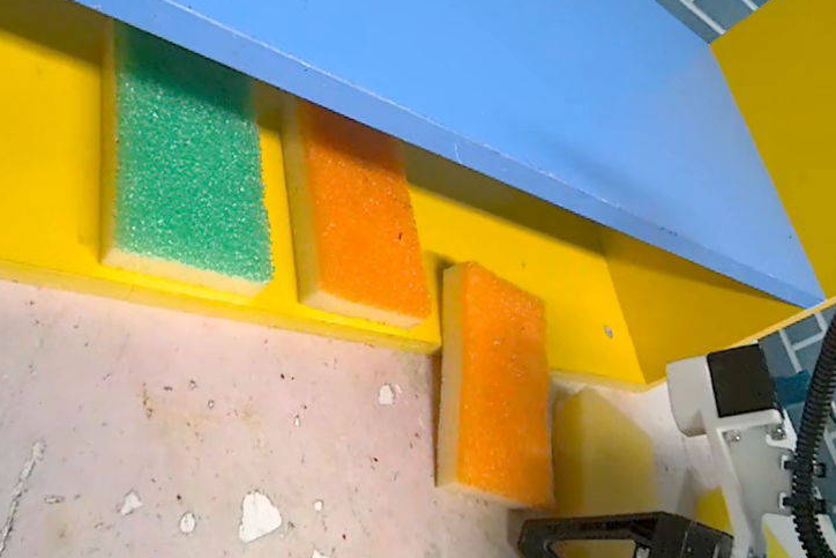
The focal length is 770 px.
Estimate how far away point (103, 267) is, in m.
0.304
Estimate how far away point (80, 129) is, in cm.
32.6
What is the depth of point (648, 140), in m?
0.395
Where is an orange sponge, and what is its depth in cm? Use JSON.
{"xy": [492, 425], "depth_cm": 39.2}
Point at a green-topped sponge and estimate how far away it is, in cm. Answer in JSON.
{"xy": [185, 180], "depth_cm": 32.6}
